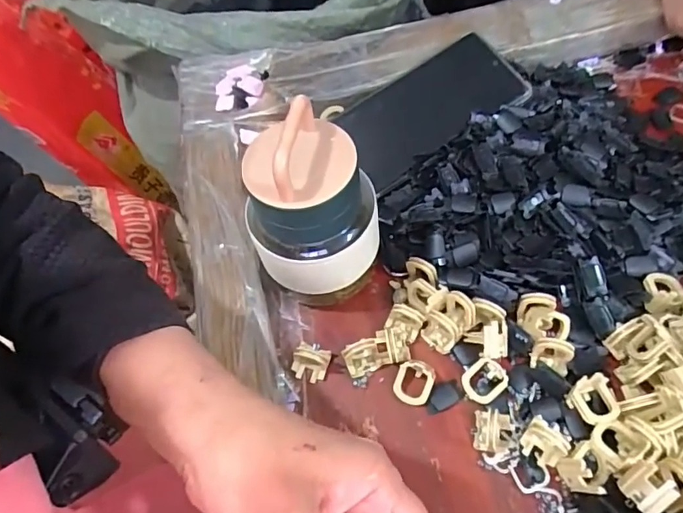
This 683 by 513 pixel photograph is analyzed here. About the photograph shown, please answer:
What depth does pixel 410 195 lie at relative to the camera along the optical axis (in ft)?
1.154

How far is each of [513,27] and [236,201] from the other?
10.47 inches

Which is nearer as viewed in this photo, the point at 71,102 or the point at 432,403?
the point at 432,403

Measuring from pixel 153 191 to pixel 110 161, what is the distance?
0.106 m

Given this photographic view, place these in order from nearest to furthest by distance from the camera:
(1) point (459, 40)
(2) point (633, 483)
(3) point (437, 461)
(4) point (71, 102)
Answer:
1. (2) point (633, 483)
2. (3) point (437, 461)
3. (1) point (459, 40)
4. (4) point (71, 102)

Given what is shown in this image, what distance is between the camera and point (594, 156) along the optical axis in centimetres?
33.4

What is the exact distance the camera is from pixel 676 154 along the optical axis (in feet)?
1.181

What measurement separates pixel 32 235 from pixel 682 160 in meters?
0.411

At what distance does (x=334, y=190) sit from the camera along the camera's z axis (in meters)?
0.248

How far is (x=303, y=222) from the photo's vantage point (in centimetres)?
25.9

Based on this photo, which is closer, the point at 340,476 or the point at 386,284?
the point at 340,476

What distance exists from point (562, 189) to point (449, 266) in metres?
0.090

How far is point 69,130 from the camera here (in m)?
0.787

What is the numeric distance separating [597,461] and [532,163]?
18.3 cm

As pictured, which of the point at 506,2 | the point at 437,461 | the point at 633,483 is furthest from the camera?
the point at 506,2

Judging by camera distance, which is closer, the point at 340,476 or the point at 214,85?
the point at 340,476

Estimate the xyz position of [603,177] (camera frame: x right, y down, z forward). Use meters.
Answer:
(0.173, -0.052, 0.326)

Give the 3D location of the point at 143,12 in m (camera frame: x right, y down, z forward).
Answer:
(-0.195, -0.241, 0.497)

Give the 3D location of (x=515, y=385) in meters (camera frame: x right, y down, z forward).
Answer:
(0.104, 0.077, 0.299)

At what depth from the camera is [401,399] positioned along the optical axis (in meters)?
0.301

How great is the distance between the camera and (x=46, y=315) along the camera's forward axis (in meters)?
0.226

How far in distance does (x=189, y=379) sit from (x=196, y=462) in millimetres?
32

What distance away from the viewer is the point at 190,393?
0.661ft
